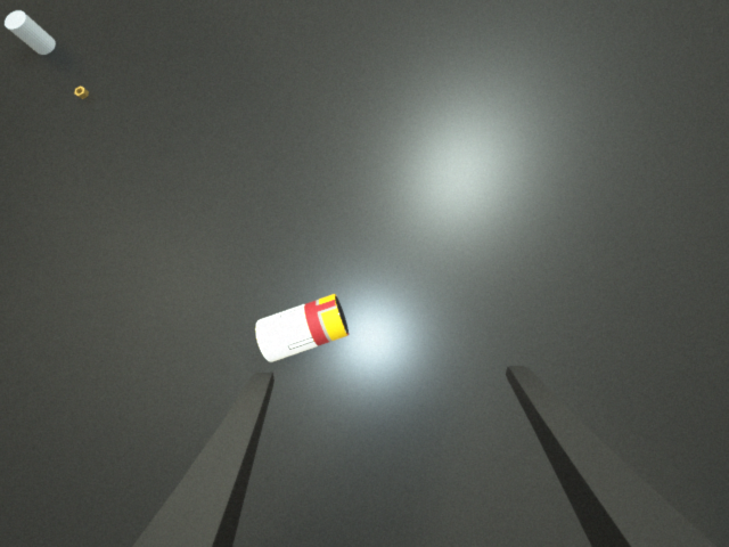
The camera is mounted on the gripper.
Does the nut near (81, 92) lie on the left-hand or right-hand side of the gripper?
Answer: left
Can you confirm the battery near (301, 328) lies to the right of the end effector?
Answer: no
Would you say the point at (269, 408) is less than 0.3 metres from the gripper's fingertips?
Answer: yes
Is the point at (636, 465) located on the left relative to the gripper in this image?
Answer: no
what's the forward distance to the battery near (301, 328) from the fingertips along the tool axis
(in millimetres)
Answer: 113 millimetres
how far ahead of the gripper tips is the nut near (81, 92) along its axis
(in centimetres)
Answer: 30.4 centimetres
